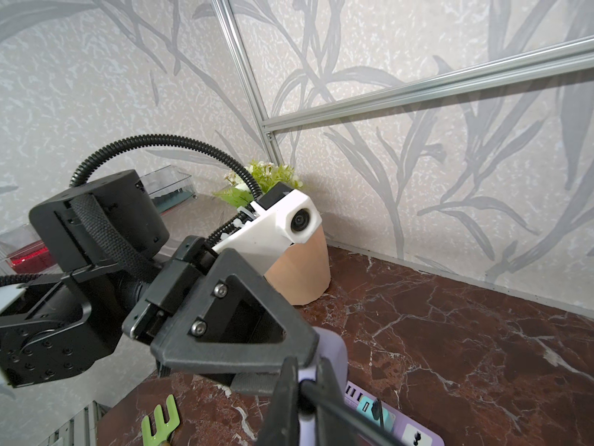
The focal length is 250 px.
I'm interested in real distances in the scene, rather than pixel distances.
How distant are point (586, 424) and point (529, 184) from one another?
0.32 metres

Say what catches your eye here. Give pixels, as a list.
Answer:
- power strip (418, 433)
- headset (332, 355)

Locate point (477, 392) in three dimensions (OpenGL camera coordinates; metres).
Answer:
(0.279, -0.243, -0.374)

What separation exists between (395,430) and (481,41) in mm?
542

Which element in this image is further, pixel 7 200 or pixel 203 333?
pixel 7 200

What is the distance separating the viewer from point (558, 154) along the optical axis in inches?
14.48

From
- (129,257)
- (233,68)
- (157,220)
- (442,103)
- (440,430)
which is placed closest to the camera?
(129,257)

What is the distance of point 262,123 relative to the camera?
77.4 cm

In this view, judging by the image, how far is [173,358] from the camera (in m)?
0.13

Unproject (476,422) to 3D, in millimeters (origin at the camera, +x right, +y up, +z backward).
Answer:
(256, -265, -346)

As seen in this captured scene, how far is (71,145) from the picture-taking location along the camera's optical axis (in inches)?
21.27

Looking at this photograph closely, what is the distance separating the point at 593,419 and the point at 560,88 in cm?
40.9

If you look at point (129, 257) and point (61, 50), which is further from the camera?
point (61, 50)

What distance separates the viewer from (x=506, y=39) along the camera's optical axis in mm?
347

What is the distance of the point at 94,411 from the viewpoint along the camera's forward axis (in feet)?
1.95

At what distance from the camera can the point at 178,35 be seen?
63.6 centimetres

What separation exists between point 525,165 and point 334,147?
1.295ft

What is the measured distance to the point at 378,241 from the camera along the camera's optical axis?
2.367ft
